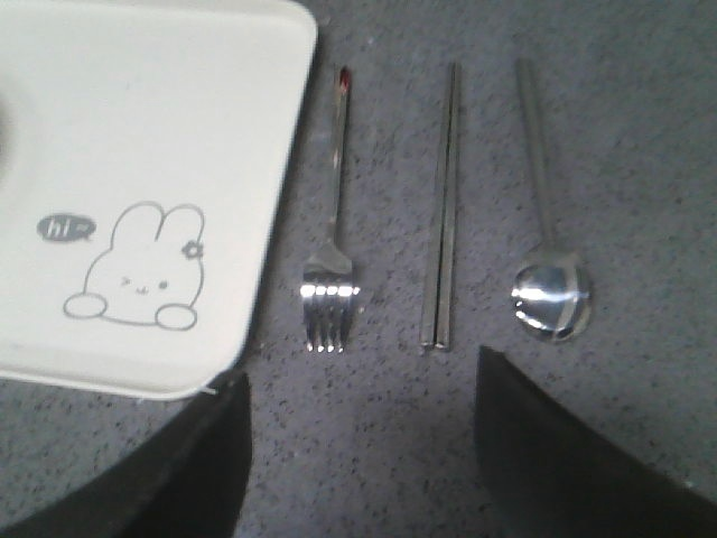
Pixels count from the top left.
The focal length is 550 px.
Q1. For the hand to aim right at the slim shiny metal handle near (523,66), up or down according to its camera?
A1. up

Q2. Which lies nearer to the arm's fingertips, the small grey speech bubble near (61,226) or the spoon near (551,296)?
A2. the spoon

Q3. gripper pushed 100 mm where it points... still short of the slim shiny metal handle near (523,66)? Reply YES or NO.
A3. YES

Q4. How far apart sideways are the gripper tips and the slim shiny metal handle near (523,66), and in what direction? A rough figure will do.
A4. right 97 mm

